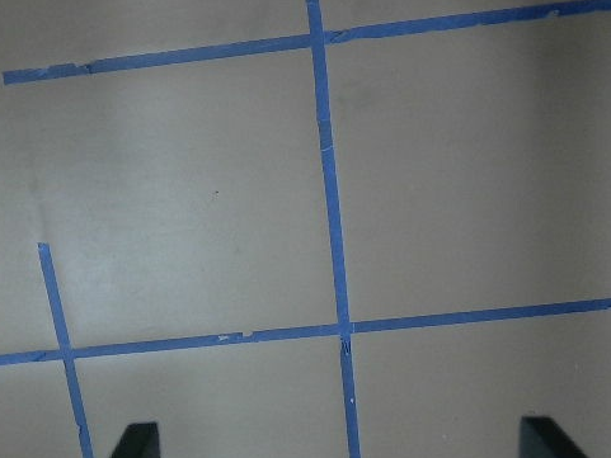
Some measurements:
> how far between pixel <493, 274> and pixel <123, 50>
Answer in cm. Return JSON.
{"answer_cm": 34.9}
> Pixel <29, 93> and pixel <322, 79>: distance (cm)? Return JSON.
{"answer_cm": 23.2}
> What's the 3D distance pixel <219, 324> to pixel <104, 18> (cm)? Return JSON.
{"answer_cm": 26.5}
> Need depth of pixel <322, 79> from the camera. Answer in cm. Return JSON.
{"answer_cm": 45.4}
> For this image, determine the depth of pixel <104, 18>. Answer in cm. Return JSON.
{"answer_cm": 44.6}
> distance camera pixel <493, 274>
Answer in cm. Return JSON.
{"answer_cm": 49.2}
